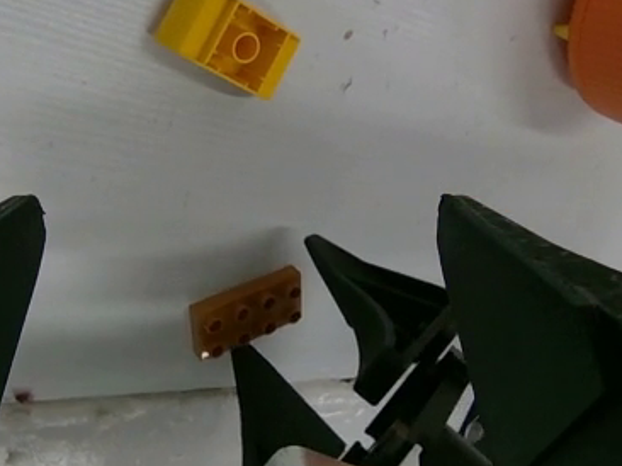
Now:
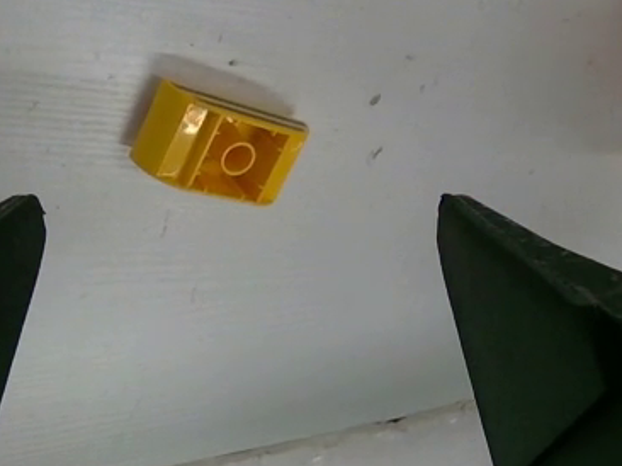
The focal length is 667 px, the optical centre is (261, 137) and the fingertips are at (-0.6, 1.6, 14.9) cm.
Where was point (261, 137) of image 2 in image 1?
[266, 30]
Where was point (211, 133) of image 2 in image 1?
[228, 17]
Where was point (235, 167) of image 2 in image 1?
[243, 55]
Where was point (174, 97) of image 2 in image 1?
out of view
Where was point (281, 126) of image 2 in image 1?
[281, 25]
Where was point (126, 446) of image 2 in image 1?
[107, 359]
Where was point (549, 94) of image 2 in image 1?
[482, 58]
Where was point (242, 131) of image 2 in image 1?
[252, 20]
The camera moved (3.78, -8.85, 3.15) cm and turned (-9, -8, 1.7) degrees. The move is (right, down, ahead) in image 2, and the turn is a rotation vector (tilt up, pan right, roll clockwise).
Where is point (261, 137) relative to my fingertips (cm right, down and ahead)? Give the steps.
In image 1: (266, 30)
Lens distortion: small
Without the rotation = (266, 30) rotated by (9, 8, -1.7) degrees = (357, -85)
Shift in y = -85 - 137 = -222 px
Pixels from centre = -85 - 137 = -222 px
Depth = (focal length * move down - pixels from centre * move ahead) / shift = (667 * (-8.85) - (-222) * 3.15) / (-222) = (-5902.95 - (-699.3)) / (-222) = -5203.65 / (-222) = 23.4 cm
Right of the camera = (x - centre x) * depth / focal length = (261 - 261) * 23.4 / 667 = 0.0 cm
Down from the camera = (y - centre y) * depth / focal length = (137 - 137) * 23.4 / 667 = 0.0 cm
From the fingertips = (right, down, depth) - fingertips = (0.0, 0.0, 23.4) - (-0.6, 1.6, 14.9) = (0.6, -1.6, 8.5) cm
Would the fingertips close on that exact spot? no
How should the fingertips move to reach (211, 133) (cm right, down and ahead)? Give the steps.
In image 1: (228, 17)
Lens distortion: small
Without the rotation = (228, 17) rotated by (9, 8, -1.7) degrees = (317, -96)
Shift in y = -96 - 133 = -229 px
Pixels from centre = -96 - 137 = -233 px
Depth = (focal length * move down - pixels from centre * move ahead) / shift = (667 * (-8.85) - (-233) * 3.15) / (-229) = (-5902.95 - (-733.95)) / (-229) = -5169 / (-229) = 22.6 cm
Right of the camera = (x - centre x) * depth / focal length = (211 - 261) * 22.6 / 667 = -1.7 cm
Down from the camera = (y - centre y) * depth / focal length = (133 - 137) * 22.6 / 667 = -0.1 cm
From the fingertips = (right, down, depth) - fingertips = (-1.7, -0.1, 22.6) - (-0.6, 1.6, 14.9) = (-1.1, -1.7, 7.7) cm
Would the fingertips close on that exact spot? no
